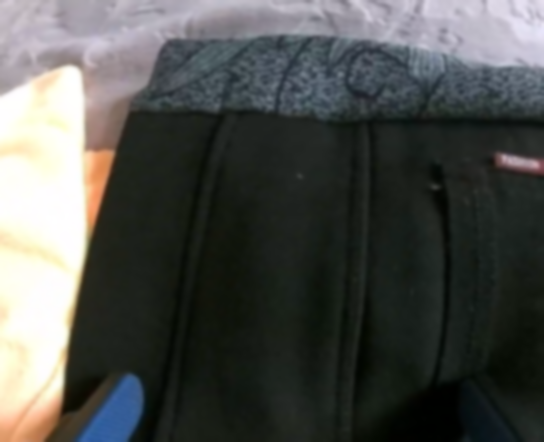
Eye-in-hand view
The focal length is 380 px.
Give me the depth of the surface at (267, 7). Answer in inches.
7.1 in.
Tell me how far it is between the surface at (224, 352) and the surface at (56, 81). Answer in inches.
7.0 in.
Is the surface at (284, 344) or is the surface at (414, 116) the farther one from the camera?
The surface at (414, 116).
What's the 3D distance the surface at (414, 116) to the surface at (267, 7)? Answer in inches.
4.2 in.
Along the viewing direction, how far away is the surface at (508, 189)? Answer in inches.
4.4 in.
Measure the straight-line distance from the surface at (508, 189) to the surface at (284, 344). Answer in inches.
3.6 in.
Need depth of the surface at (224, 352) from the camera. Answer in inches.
4.1 in.
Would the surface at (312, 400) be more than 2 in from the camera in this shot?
Yes.
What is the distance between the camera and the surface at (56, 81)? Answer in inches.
7.0 in.
